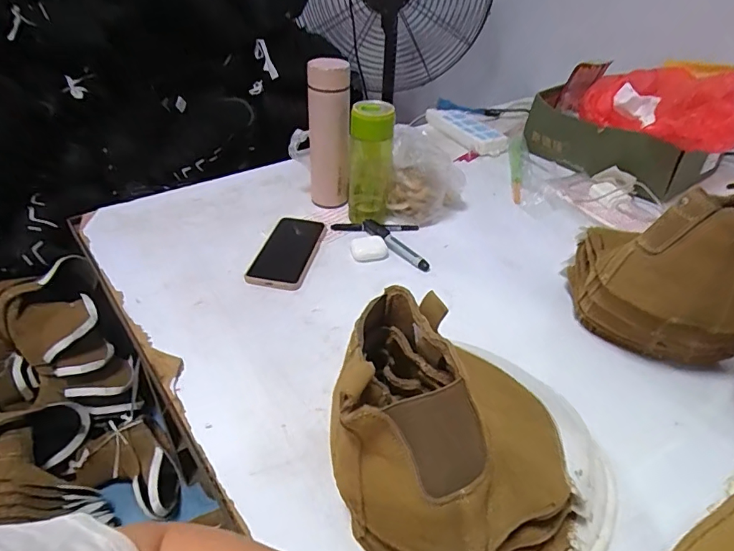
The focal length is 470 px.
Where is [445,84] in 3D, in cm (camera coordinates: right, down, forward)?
(24.6, -59.5, 146.6)

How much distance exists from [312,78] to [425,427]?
0.607 m

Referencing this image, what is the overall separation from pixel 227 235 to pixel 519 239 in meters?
0.482

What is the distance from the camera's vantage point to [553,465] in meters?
0.354

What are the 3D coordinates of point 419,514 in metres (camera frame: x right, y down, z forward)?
(0.032, 0.146, 0.288)

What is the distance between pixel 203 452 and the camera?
44.9 centimetres

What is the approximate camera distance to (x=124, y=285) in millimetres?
638

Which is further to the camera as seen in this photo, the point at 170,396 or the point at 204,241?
the point at 204,241

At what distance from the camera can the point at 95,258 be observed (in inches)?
26.81

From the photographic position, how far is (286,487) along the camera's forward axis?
0.423 metres

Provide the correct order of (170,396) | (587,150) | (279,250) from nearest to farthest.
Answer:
(170,396) → (279,250) → (587,150)

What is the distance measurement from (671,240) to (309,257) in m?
0.454

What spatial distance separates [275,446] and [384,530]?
17.2cm

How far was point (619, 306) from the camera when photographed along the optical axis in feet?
1.744

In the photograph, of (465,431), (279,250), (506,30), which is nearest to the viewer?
(465,431)

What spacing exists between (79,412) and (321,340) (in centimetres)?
98.9

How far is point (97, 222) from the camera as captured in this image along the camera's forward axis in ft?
2.481

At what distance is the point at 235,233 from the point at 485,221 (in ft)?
1.403

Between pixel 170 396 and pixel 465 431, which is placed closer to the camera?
pixel 465 431

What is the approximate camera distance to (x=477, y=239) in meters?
0.773

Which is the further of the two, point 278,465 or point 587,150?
point 587,150

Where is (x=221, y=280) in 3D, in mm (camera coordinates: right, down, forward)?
(-207, 8, 668)

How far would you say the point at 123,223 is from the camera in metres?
0.764
